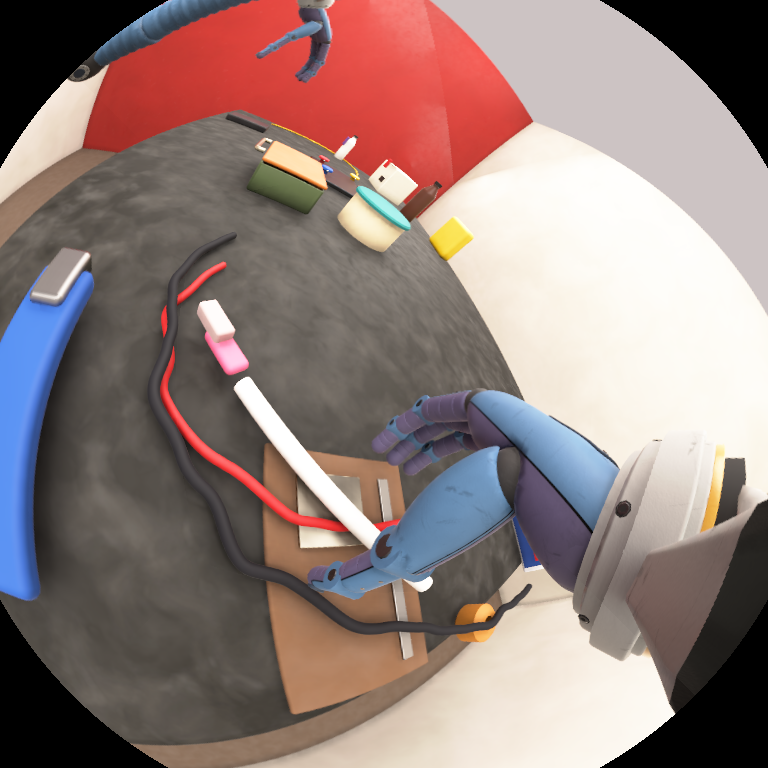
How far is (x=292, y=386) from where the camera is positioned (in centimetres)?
23.5

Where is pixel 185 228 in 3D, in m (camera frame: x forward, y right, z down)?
(0.221, -0.243, -0.190)

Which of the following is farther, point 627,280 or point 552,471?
point 627,280

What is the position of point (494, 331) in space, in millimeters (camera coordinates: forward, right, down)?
(1653, 741, -352)

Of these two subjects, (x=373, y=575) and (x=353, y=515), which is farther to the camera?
(x=353, y=515)

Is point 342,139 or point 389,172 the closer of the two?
point 389,172

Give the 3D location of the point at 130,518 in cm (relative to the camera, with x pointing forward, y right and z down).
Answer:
(9.3, -15.4, 8.2)

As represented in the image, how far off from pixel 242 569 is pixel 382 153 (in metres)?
2.63

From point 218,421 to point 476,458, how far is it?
7.01 inches

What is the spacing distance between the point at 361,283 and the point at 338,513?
0.37 metres

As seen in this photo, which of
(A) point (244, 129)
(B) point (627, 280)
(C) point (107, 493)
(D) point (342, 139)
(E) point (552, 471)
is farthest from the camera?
(D) point (342, 139)

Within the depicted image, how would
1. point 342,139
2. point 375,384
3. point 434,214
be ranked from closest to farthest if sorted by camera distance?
point 375,384, point 342,139, point 434,214

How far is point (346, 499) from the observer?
17.9 centimetres

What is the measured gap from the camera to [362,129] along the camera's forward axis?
4.755ft

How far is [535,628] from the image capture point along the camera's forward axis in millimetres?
791

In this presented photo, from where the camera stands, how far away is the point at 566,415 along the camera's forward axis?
48.58 inches

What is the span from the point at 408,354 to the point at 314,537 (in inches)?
11.89

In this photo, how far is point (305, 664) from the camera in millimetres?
102

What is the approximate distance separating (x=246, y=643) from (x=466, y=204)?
2696 mm

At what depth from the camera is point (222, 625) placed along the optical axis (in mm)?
94

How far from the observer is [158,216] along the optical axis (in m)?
0.20

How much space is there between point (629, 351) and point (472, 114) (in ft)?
7.54

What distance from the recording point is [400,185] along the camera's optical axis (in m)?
1.04
